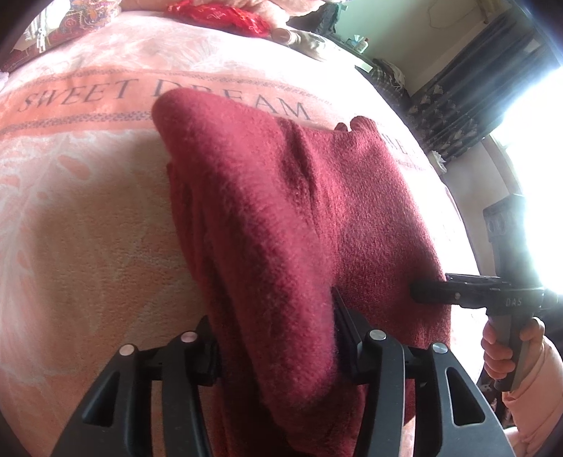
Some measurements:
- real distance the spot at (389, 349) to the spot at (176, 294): 12 centimetres
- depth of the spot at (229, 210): 8 centimetres
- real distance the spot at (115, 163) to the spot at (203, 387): 17 centimetres
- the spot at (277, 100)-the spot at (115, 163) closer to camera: the spot at (115, 163)
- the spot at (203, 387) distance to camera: 10 centimetres
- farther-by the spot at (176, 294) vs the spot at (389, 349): 5 centimetres
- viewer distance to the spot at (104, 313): 9 centimetres
